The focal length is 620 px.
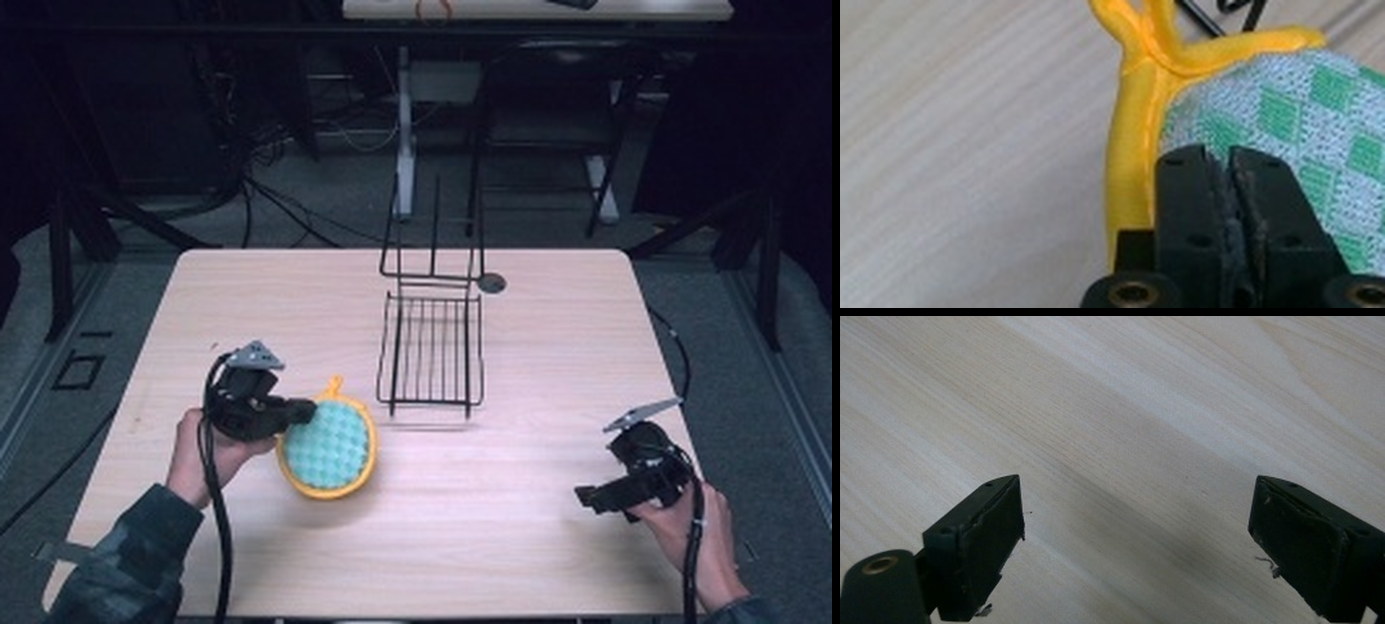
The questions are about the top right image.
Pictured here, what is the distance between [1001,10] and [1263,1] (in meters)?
0.098

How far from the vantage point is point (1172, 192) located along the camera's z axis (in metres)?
0.094

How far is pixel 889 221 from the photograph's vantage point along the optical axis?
0.200m

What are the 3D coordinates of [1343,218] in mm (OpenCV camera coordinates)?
(48, 13, 125)

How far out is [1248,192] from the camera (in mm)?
94

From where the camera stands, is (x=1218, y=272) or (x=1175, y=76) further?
(x=1175, y=76)

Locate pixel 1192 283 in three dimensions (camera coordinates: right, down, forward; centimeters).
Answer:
(1.0, 1.7, 7.9)

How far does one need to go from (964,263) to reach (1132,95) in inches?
3.58

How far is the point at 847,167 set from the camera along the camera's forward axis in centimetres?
20.7

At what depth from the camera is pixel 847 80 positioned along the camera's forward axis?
0.720 feet

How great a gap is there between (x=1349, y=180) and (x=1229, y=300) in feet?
0.196

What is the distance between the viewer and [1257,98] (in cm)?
13.0

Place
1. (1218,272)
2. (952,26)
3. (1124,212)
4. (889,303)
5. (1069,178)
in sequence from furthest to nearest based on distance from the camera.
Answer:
(952,26) → (1069,178) → (889,303) → (1124,212) → (1218,272)

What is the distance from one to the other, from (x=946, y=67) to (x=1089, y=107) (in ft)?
0.172

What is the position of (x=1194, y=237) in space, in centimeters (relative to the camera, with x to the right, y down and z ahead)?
(1.1, 1.1, 8.2)

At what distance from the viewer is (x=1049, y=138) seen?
8.49 inches

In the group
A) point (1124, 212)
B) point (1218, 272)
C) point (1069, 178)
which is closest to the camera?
point (1218, 272)

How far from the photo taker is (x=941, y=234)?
0.199 meters

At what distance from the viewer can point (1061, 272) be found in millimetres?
196

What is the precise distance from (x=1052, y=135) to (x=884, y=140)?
0.181ft

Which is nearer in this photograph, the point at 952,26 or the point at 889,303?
the point at 889,303

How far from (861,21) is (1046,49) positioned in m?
0.067

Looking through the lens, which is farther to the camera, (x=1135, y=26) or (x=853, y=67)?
(x=853, y=67)
